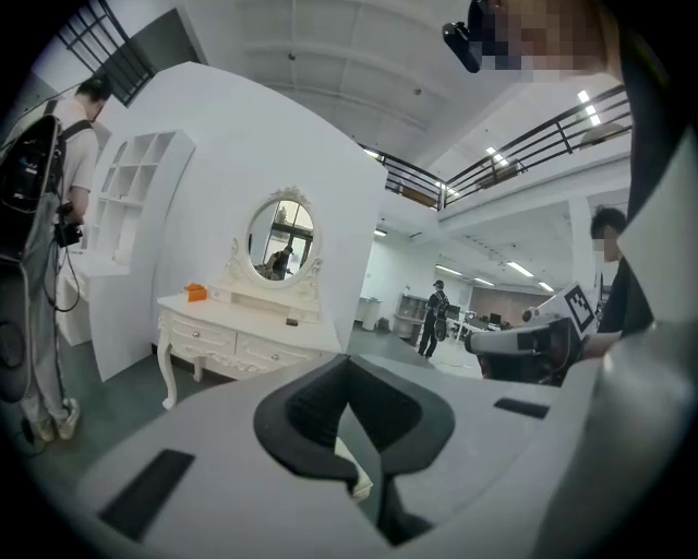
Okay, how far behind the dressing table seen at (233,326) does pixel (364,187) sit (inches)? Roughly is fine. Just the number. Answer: 21
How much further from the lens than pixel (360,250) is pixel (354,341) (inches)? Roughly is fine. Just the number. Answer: 71
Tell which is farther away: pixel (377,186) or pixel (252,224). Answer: pixel (377,186)
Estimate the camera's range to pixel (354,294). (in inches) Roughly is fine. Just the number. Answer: 48
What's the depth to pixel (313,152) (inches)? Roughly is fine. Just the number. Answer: 42
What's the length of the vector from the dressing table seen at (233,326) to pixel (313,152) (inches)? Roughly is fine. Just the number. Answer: 51
